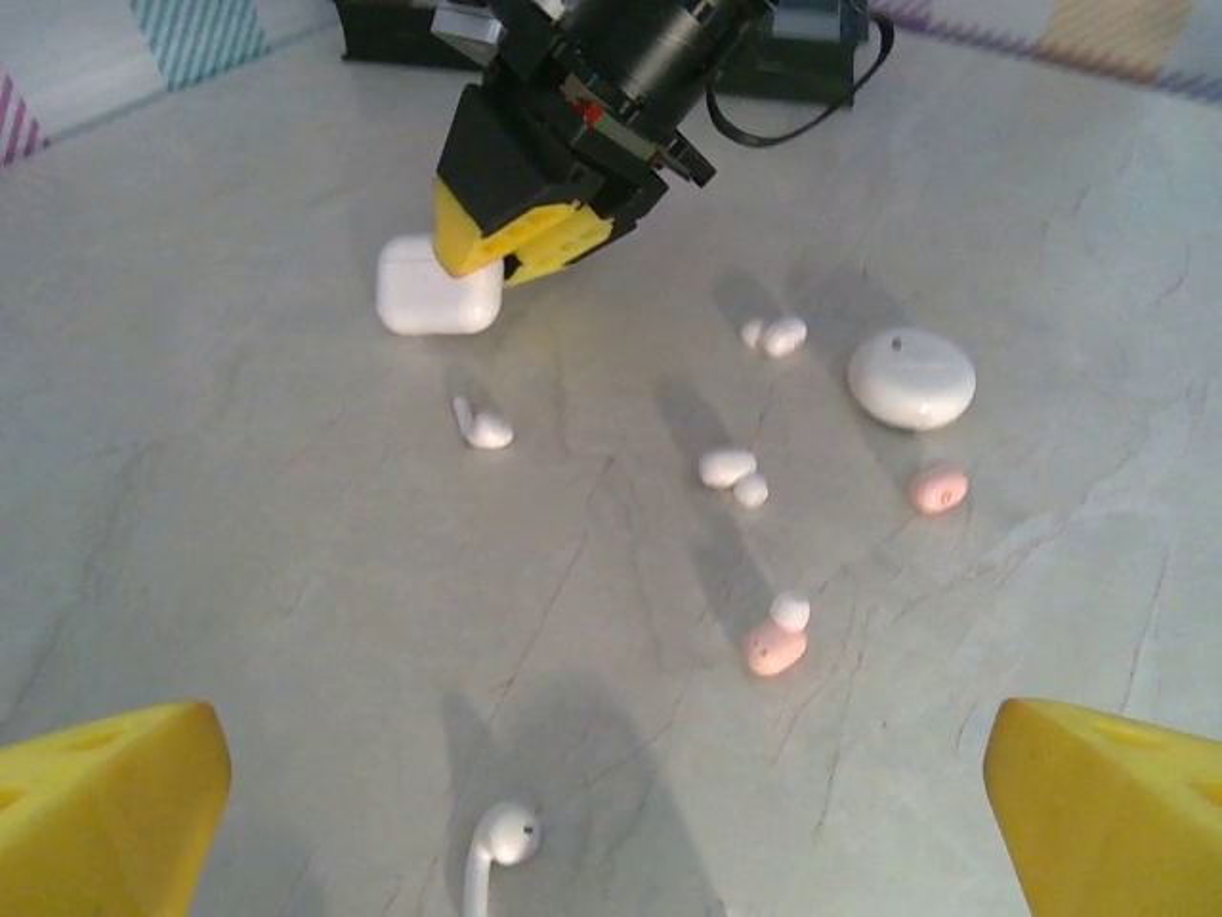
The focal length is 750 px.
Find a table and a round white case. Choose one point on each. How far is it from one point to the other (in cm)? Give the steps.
Table: pixel (251, 554), depth ≈ 26.5 cm
Round white case: pixel (911, 375), depth ≈ 29.4 cm
Offset across the image ≈ 25.6 cm
Depth offset = 29.4 - 26.5 = 2.9 cm
Total distance = √(offset across the image² + depth offset²) = √(25.6² + 2.9²) = 25.8 cm
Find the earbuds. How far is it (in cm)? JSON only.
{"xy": [736, 472], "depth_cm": 27.5}
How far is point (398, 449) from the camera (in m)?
0.297
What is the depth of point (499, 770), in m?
0.218
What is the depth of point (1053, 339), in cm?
33.8
